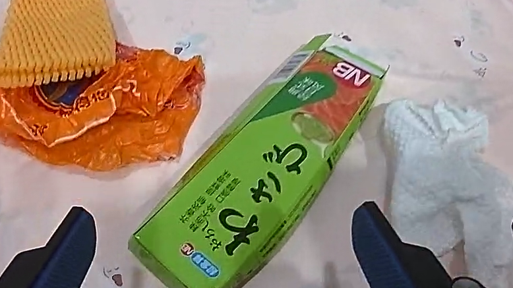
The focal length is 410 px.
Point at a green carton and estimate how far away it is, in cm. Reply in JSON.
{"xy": [228, 213], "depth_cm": 16.1}
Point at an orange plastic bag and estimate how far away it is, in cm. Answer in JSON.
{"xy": [126, 115], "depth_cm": 21.0}
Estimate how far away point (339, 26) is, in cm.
26.9
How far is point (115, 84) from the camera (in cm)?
20.5
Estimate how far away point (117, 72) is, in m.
0.213
